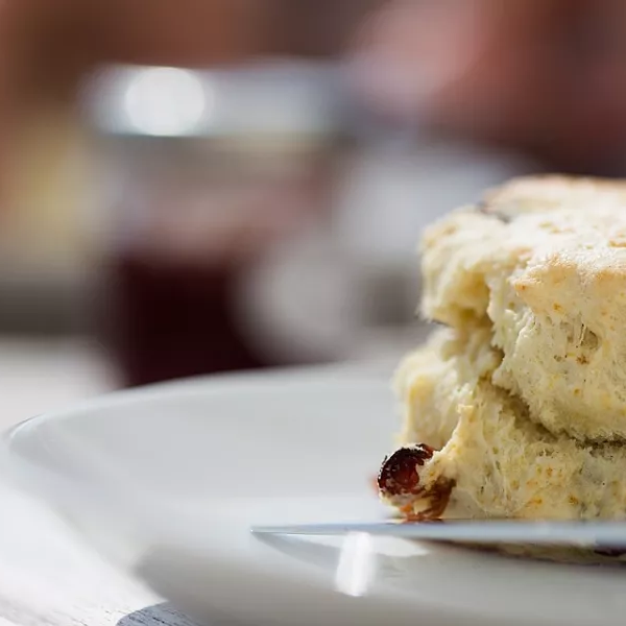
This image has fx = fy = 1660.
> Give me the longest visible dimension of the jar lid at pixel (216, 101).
About 70 mm.
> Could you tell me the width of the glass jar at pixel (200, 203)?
About 61 mm.
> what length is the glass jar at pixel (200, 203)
About 92 mm.
